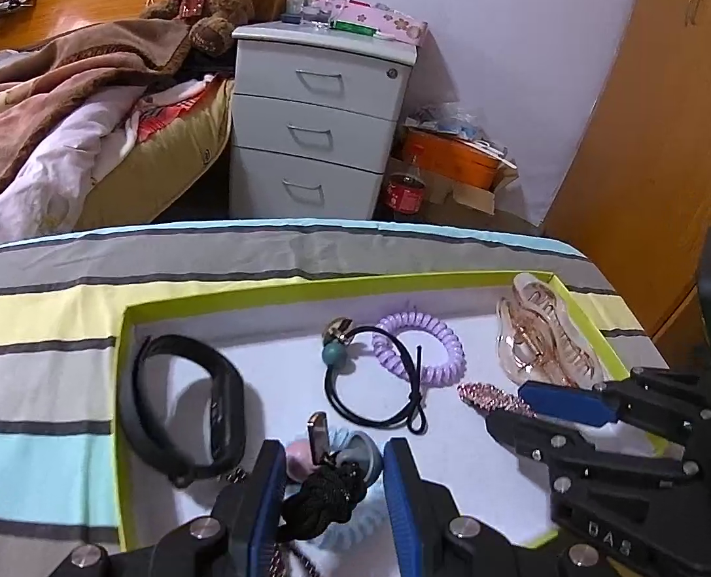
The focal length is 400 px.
Q1. I wonder if the surface at column 462, row 166 is further away from the camera than the pink rhinestone hair clip seen at column 483, row 395. Reply YES or NO.
A1. YES

Q2. I wonder if the surface at column 76, row 102 is further away from the camera than the striped tablecloth seen at column 10, row 395. Reply YES or NO.
A2. YES

Q3. I wonder if the surface at column 381, row 15 is further away from the camera than the surface at column 460, row 447. Reply YES or NO.
A3. YES

Q4. I wonder if the surface at column 177, row 515 is further away from the camera than the surface at column 493, row 506. Reply YES or NO.
A4. NO

Q5. depth from camera for the surface at column 576, row 440
Don't use digits.
A5. one hundred forty-four millimetres

Q6. Can you measure the pink rhinestone hair clip seen at column 483, row 395 to the surface at column 493, row 506? Don't use digits.
A6. sixty-three millimetres

Q7. How far is the striped tablecloth seen at column 10, row 395 to the surface at column 460, row 447? Don't use digits.
A7. two hundred thirty-eight millimetres

